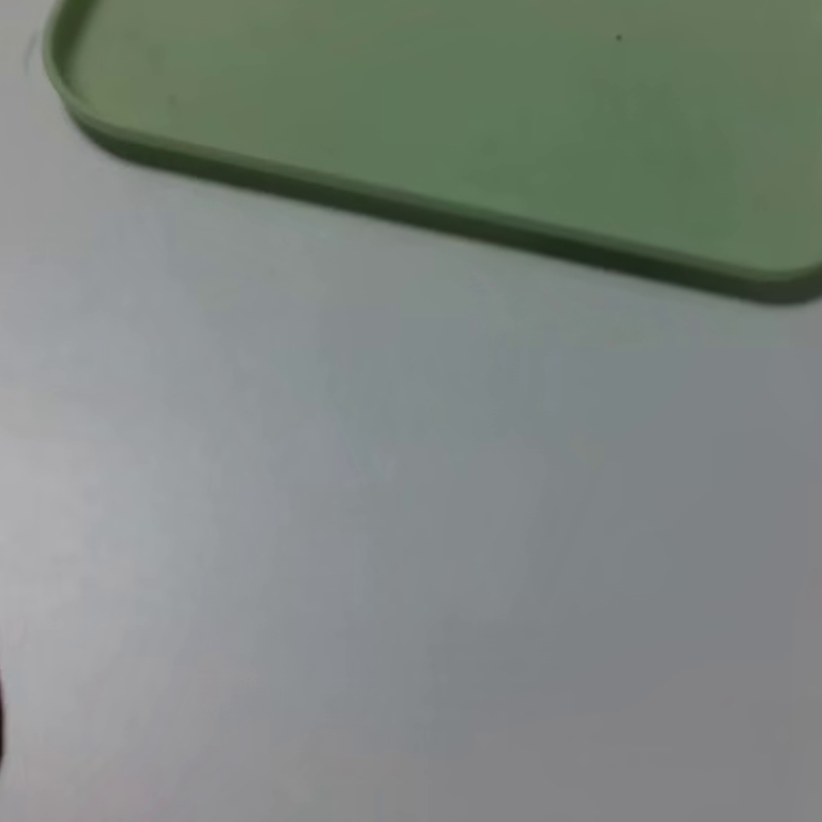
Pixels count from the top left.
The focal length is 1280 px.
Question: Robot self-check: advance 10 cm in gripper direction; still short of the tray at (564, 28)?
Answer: Yes.

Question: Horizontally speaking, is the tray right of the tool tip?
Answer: Yes.

